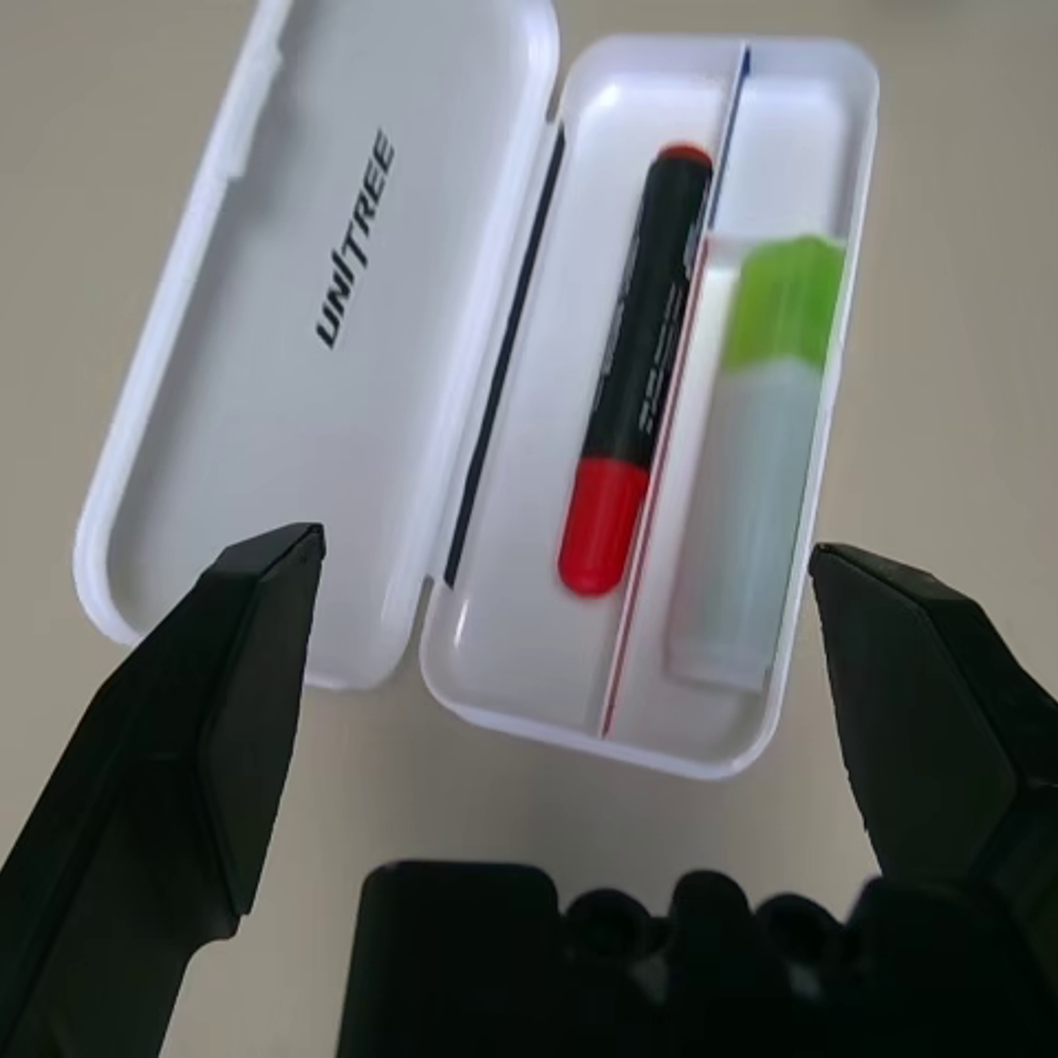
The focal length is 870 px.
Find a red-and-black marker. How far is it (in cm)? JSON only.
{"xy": [633, 384], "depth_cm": 21.7}
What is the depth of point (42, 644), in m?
0.256
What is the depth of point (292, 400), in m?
0.186
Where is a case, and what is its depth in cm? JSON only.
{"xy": [369, 351], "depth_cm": 20.6}
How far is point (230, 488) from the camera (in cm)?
17.4
